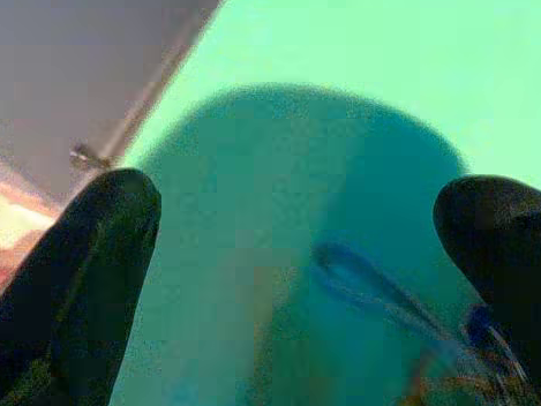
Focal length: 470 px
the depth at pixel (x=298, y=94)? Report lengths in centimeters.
22 cm.

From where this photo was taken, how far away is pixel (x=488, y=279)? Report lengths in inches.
4 in.

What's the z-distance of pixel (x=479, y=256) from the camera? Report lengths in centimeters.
9 cm.

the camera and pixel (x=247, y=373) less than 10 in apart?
Yes.

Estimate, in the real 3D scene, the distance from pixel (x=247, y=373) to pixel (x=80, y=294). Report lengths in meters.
0.10 m.

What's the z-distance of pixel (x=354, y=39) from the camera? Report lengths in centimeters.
23 cm.

